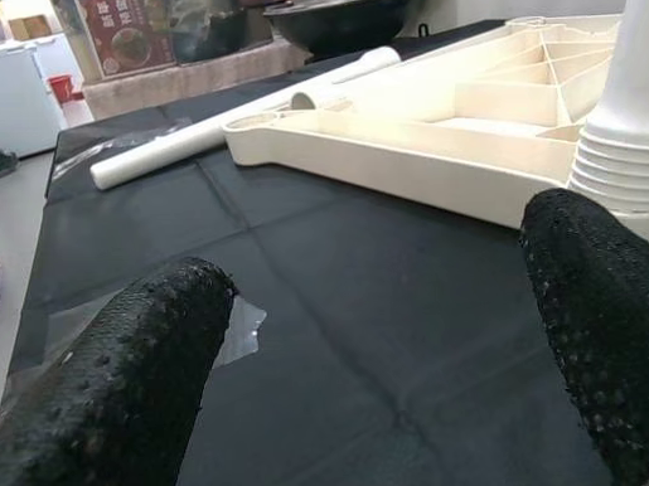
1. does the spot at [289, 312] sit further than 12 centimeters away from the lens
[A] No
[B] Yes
[B]
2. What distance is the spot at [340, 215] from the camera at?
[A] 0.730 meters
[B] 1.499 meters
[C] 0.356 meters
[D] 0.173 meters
[C]
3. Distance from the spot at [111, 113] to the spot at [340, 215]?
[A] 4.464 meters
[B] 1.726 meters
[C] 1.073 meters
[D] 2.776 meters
[C]
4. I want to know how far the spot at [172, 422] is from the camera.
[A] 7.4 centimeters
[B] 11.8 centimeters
[A]
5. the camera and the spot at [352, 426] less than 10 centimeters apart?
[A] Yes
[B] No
[B]
